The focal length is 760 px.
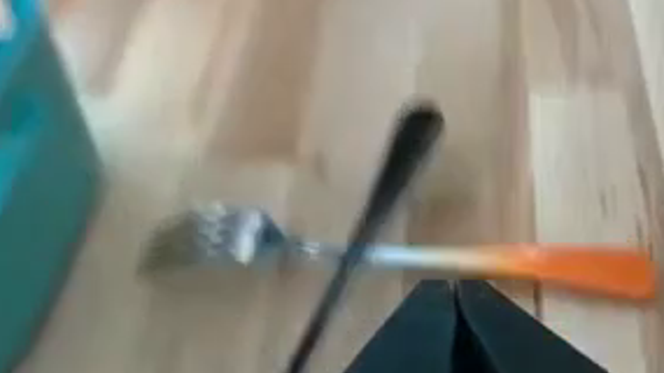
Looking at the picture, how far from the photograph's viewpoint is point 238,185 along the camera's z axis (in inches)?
11.28

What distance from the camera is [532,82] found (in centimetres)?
28.9

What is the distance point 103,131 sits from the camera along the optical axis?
12.70 inches

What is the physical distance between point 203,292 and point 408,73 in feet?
0.396

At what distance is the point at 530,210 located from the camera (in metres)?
0.251

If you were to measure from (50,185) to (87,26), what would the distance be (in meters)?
0.143

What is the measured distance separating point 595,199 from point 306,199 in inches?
3.98

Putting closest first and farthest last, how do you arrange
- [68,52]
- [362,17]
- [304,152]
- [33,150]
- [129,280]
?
[33,150] < [129,280] < [304,152] < [362,17] < [68,52]

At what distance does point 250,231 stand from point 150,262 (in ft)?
0.144

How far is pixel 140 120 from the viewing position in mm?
322

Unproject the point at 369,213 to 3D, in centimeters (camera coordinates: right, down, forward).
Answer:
(1.3, 0.9, 26.2)

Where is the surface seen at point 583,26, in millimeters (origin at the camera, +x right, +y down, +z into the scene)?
(104, -66, 303)

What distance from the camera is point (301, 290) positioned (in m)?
0.250

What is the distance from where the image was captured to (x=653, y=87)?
0.274m

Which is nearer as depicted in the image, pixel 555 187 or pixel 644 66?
pixel 555 187

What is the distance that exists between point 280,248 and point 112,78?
138 mm

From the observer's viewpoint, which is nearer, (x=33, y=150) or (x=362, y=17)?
(x=33, y=150)

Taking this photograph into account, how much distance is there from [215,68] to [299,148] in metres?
0.067

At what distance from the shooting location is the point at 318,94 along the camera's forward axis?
0.311 meters

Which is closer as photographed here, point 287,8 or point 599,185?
point 599,185

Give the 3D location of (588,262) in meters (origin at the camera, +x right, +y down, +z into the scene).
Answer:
(0.079, 0.023, 0.227)

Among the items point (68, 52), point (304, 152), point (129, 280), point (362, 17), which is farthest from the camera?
point (68, 52)

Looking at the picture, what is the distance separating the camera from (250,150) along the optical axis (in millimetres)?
297
